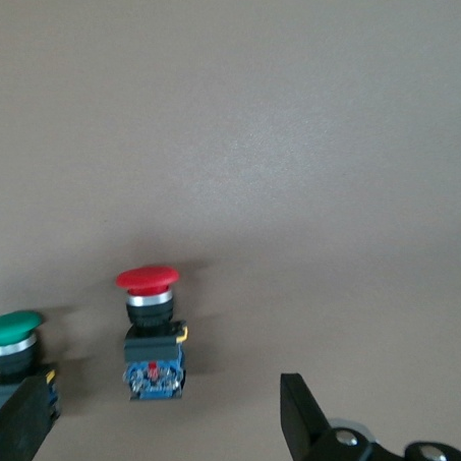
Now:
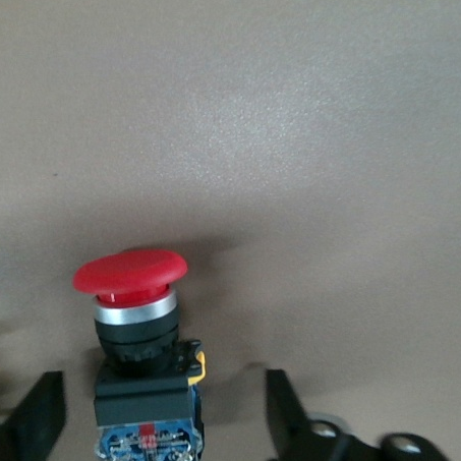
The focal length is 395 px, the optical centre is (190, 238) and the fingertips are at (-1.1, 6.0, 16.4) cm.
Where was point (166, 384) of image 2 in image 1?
[163, 340]
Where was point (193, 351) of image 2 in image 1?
[181, 326]
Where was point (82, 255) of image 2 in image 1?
[119, 268]
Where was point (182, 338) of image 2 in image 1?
[175, 319]
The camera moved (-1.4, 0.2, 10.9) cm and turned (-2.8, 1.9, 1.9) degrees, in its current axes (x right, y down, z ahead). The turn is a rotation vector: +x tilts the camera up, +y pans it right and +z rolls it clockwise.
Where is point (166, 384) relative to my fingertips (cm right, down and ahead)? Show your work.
In image 1: (163, 340)
Lens distortion: small
Without the rotation = (163, 340) rotated by (2.8, -1.9, -1.9) degrees = (153, 321)
Shift in y = 321 - 384 = -63 px
Pixels from centre = 321 - 238 = 83 px
Depth = (focal length * move down - pixels from centre * move ahead) / shift = (395 * 0.2 - 83 * 10.9) / (-63) = (79 - 904.7) / (-63) = -825.7 / (-63) = 13.1 cm
Right of the camera = (x - centre x) * depth / focal length = (166 - 190) * 13.1 / 395 = -0.8 cm
Down from the camera = (y - centre y) * depth / focal length = (384 - 238) * 13.1 / 395 = 4.8 cm
From the fingertips = (right, down, depth) - fingertips = (-0.8, 4.8, 13.1) - (-1.1, 6.0, 16.4) = (0.3, -1.2, -3.3) cm
Between the fingers? maybe
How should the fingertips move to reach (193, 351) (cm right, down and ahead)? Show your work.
In image 1: (181, 326)
Lens distortion: small
Without the rotation = (181, 326) rotated by (2.8, -1.9, -1.9) degrees = (171, 306)
Shift in y = 306 - 351 = -45 px
Pixels from centre = 306 - 238 = 68 px
Depth = (focal length * move down - pixels from centre * move ahead) / shift = (395 * 0.2 - 68 * 10.9) / (-45) = (79 - 741.2) / (-45) = -662.2 / (-45) = 14.7 cm
Right of the camera = (x - centre x) * depth / focal length = (193 - 190) * 14.7 / 395 = 0.1 cm
Down from the camera = (y - centre y) * depth / focal length = (351 - 238) * 14.7 / 395 = 4.2 cm
From the fingertips = (right, down, depth) - fingertips = (0.1, 4.2, 14.7) - (-1.1, 6.0, 16.4) = (1.2, -1.8, -1.7) cm
Between the fingers? no
